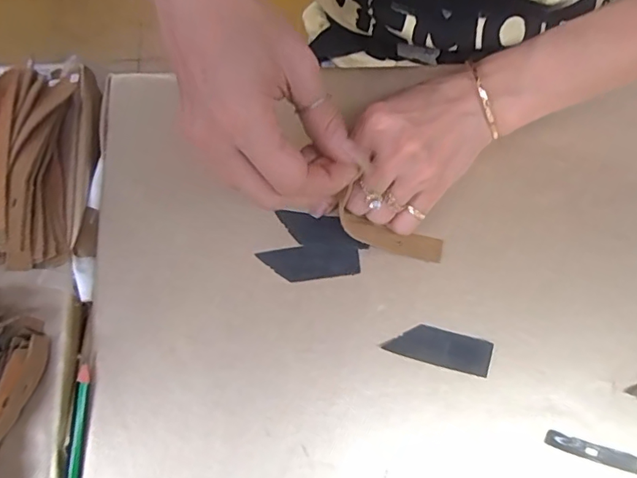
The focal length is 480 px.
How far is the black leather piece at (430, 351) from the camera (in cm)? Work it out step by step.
Endpoints: (381, 344), (488, 371)
Physical size ≈ 6.9 cm
Apparent size = √((488 - 381)² + (371 - 344)²) = 110 px
Distance from the camera = focal length · physical size / apparent size = 480 · 6.9 / 110 = 30.1 cm
